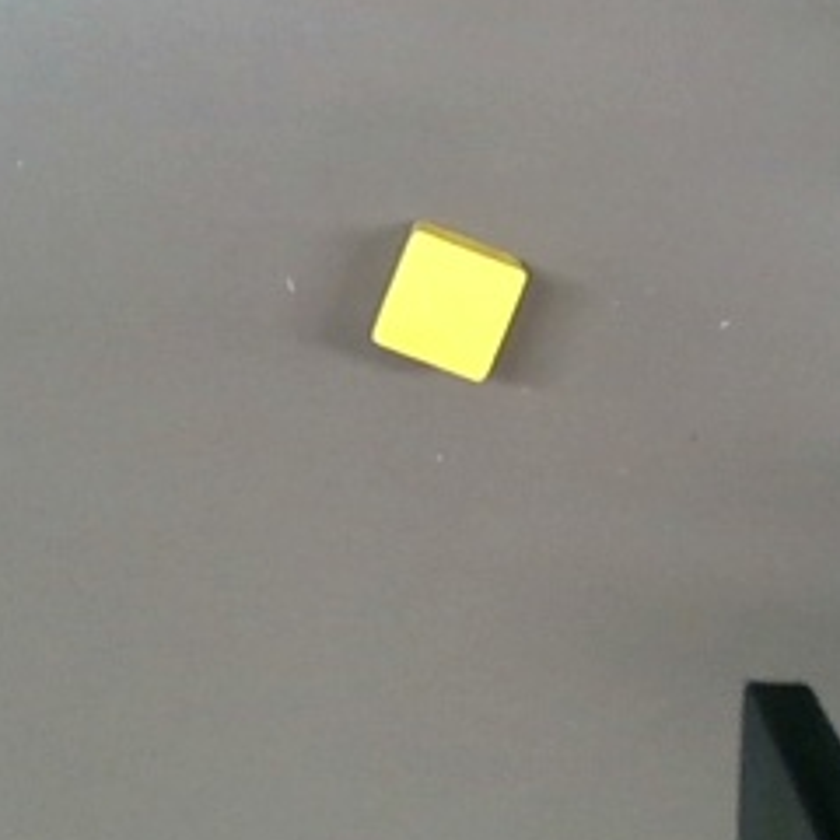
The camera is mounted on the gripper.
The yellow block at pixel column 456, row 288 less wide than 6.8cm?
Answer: yes
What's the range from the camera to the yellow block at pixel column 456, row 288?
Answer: 0.55m
